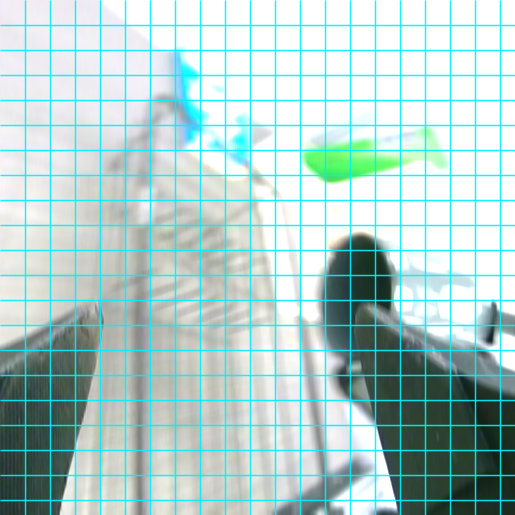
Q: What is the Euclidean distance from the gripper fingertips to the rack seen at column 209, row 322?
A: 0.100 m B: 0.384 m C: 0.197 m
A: B
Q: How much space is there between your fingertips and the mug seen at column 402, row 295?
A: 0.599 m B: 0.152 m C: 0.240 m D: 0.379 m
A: B
